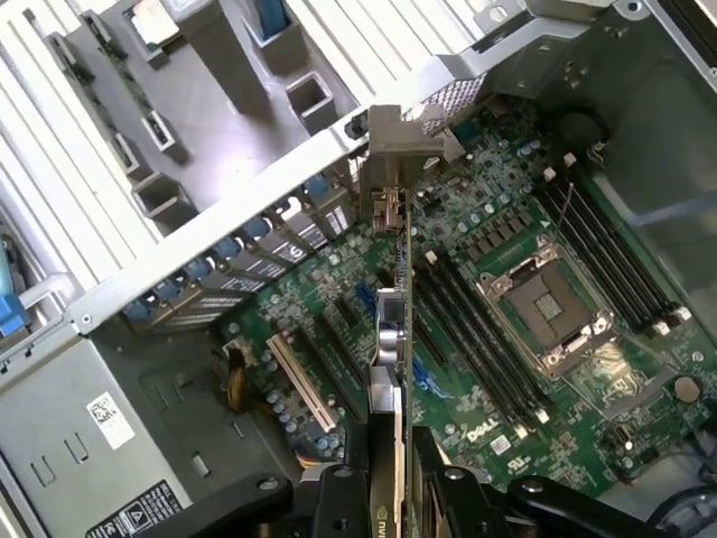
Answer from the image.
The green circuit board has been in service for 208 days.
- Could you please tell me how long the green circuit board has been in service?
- It has been in service for 208 days.
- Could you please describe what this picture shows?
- A black gripper holds a graphics card above a Dell computer case with a green motherboard inside.
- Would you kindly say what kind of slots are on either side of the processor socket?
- Long black memory slots
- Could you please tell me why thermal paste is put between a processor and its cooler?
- To help transfer heat
- Report the depth difference of the spot at pixel column 298, row 57 with respect to the spot at pixel column 305, row 457. (Unit: centimeters)
- The depth of the spot at pixel column 298, row 57 minus the depth of the spot at pixel column 305, row 457 comes out to 7.5 cm.
- Say whether the spot at pixel column 290, row 144 sits closer to the lens than the spot at pixel column 668, row 313 does.
- no
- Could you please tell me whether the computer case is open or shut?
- It is open.
